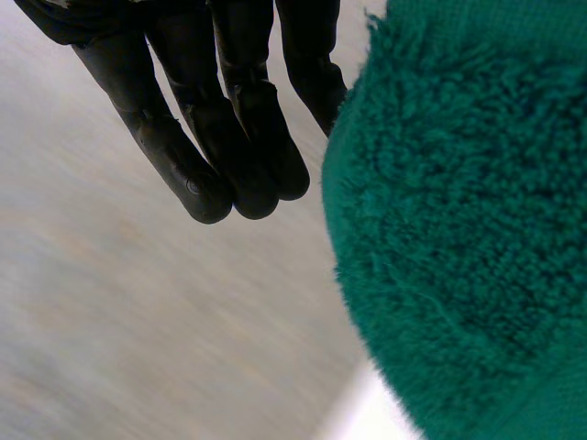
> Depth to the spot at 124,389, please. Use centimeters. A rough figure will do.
48
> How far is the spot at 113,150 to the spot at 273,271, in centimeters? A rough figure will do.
28
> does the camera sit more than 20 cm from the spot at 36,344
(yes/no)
Yes
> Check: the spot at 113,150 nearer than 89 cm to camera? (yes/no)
Yes
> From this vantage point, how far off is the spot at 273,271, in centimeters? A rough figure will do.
52
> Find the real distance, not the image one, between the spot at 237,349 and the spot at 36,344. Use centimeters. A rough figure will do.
26
